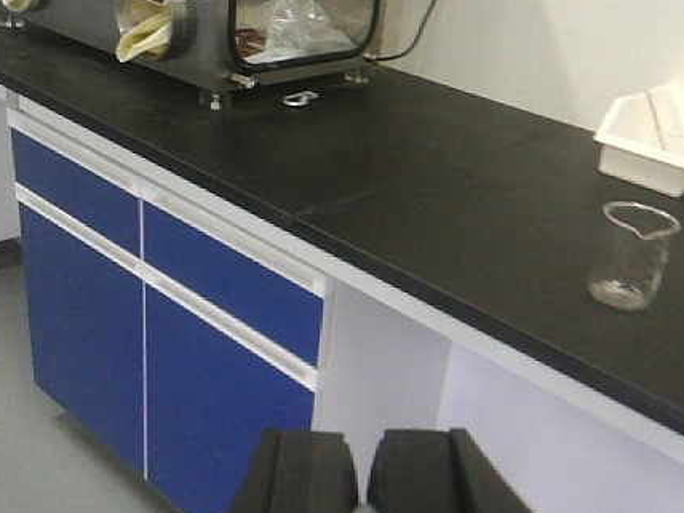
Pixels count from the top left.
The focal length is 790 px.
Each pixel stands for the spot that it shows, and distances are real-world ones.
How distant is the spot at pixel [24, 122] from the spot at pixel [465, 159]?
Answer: 0.77 m
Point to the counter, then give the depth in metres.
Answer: [493, 190], 1.09 m
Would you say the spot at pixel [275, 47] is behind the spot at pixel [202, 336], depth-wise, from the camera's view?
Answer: yes
